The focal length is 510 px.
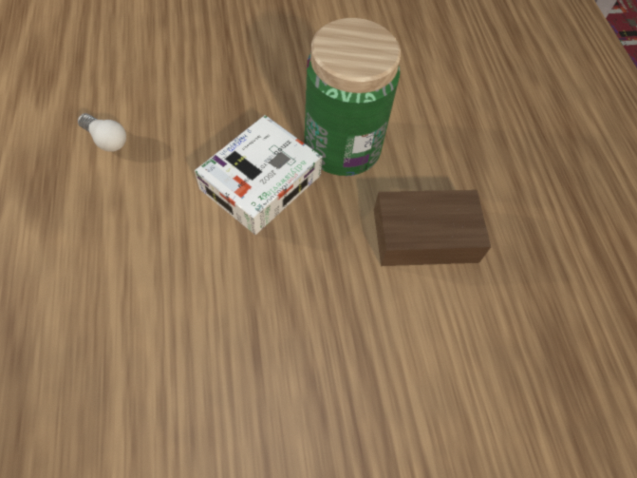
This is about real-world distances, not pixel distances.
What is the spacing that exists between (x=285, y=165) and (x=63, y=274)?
19.5cm

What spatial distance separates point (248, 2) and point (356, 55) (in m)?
0.260

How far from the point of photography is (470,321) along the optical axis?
40.4 cm

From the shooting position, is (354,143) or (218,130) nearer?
(354,143)

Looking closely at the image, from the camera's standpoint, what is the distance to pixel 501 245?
439 mm

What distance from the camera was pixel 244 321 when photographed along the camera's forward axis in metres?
0.396

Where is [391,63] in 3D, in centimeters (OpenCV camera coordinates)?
(5.3, -12.7, 37.2)

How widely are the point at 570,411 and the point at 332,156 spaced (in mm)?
270

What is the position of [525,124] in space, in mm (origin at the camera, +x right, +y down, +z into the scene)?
(206, -114, 507)

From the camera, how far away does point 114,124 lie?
0.449 metres

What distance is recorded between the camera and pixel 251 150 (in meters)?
0.438

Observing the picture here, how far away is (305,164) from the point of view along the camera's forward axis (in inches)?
17.08

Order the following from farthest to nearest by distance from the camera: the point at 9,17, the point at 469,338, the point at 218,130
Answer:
the point at 9,17 → the point at 218,130 → the point at 469,338

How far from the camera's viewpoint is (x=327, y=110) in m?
0.394

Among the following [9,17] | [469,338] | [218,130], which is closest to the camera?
[469,338]

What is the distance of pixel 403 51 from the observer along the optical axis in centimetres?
54.8

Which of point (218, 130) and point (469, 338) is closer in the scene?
point (469, 338)

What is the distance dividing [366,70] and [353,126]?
48 millimetres

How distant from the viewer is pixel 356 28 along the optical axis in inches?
15.24

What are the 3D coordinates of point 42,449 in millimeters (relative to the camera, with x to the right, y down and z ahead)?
(-184, 140, 348)

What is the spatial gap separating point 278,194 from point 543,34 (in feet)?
1.243

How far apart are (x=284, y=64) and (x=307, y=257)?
0.730ft

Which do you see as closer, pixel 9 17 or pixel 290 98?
pixel 290 98
